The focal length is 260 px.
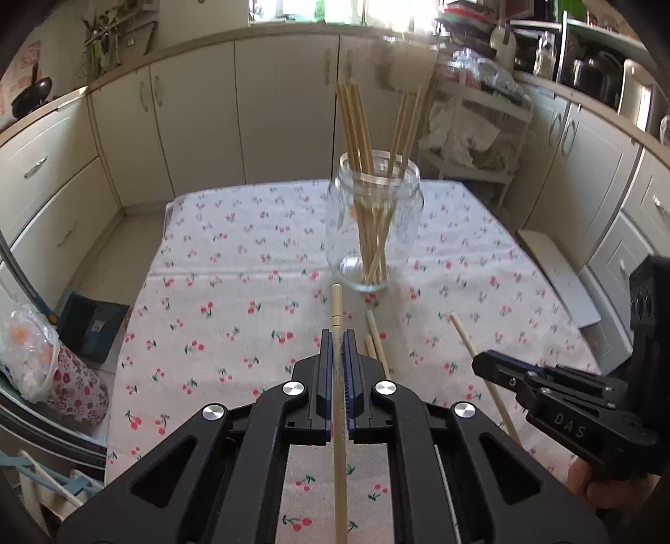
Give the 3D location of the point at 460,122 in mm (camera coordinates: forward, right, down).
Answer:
(665, 415, -488)

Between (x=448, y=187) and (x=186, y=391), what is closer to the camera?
(x=186, y=391)

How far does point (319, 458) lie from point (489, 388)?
0.486ft

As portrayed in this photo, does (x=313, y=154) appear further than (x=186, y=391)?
Yes

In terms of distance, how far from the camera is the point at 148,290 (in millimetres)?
232

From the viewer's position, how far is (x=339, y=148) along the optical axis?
3.136ft

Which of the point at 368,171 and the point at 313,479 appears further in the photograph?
the point at 368,171

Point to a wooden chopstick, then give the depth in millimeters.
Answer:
(337, 310), 143 millimeters

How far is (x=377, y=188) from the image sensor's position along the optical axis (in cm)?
18.4

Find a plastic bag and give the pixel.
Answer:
(29, 352)

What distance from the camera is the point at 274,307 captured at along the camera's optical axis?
0.775ft

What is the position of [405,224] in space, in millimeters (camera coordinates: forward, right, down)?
(204, 59, -39)

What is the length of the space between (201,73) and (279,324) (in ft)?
3.264

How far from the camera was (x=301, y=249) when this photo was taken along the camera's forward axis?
0.296m

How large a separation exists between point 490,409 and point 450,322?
9.6 centimetres

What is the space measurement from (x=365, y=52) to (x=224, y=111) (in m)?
0.566

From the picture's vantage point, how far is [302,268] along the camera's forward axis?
0.901 feet

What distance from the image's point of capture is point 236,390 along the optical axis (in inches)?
6.94

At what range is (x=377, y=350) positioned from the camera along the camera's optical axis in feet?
0.686

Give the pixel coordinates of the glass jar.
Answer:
[379, 226]

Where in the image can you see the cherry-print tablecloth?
[235,293]
